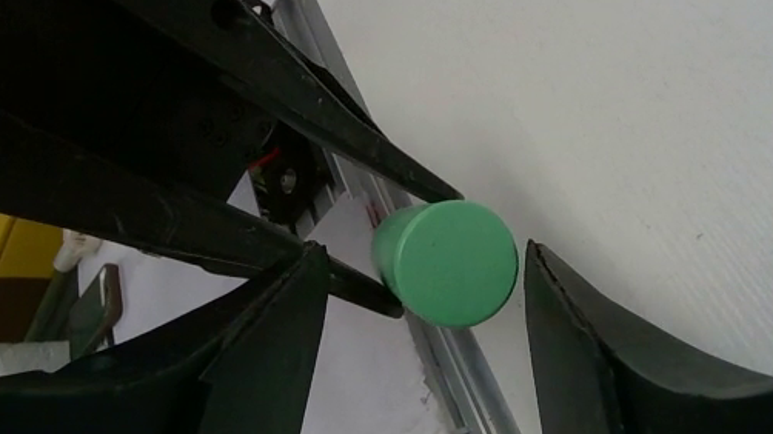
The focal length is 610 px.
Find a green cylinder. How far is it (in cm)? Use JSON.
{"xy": [445, 256], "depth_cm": 13.9}
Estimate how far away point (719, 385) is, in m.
0.07
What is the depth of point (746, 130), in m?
0.25
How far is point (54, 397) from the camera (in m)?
0.05
